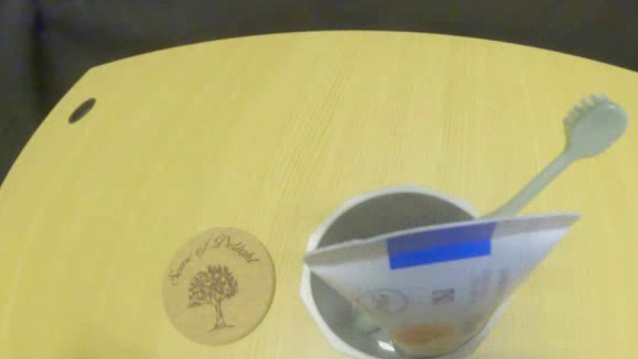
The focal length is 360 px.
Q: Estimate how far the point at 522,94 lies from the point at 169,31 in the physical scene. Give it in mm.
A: About 637 mm.
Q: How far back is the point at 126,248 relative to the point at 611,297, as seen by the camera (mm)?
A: About 115 mm.
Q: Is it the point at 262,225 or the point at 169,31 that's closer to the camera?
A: The point at 262,225.
